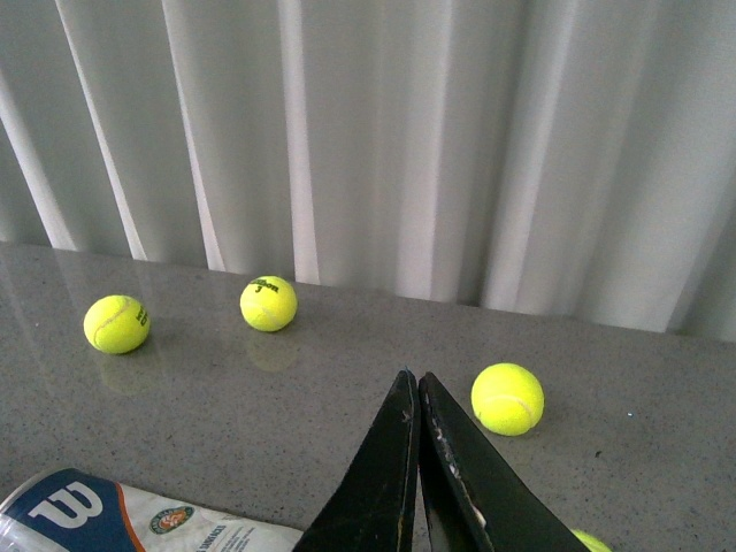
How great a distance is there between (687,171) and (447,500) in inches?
22.97

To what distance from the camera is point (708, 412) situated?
1.581 ft

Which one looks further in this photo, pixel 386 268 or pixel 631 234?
pixel 386 268

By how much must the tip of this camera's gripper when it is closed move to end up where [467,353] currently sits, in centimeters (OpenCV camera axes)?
(11.3, 6.5, 45.8)

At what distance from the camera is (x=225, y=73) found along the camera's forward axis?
0.565 m

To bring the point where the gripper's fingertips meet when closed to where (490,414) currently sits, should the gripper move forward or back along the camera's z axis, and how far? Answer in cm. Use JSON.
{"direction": "forward", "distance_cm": 32.5}

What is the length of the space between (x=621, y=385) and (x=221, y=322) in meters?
0.493

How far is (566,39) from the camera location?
0.464 metres

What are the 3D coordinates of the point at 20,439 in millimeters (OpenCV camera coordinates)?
(-333, 151, 433)

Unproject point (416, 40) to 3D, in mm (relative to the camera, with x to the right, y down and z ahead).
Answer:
(54, -268, 506)

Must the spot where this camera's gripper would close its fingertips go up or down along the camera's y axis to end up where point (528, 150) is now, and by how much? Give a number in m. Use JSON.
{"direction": "up", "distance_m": 0.177}

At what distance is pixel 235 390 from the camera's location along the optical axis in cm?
49.5

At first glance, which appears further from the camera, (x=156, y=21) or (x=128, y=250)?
(x=128, y=250)

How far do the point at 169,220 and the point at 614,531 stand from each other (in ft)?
2.256

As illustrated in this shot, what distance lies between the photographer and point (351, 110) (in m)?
0.567

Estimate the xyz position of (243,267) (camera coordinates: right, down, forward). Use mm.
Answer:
(-198, -23, 724)

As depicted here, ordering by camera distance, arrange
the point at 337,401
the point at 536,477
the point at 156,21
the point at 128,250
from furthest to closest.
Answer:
1. the point at 128,250
2. the point at 156,21
3. the point at 337,401
4. the point at 536,477

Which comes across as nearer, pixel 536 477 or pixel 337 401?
pixel 536 477

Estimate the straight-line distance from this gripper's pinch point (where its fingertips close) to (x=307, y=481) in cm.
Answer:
34.1

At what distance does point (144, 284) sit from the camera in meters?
0.682

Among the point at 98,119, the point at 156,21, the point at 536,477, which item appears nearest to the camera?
the point at 536,477

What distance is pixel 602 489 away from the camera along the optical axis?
1.303ft

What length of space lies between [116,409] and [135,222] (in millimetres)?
335

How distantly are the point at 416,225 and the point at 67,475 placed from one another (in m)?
0.455

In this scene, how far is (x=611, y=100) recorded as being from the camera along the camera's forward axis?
0.504 meters

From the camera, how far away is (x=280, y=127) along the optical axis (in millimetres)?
601

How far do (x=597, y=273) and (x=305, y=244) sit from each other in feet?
1.341
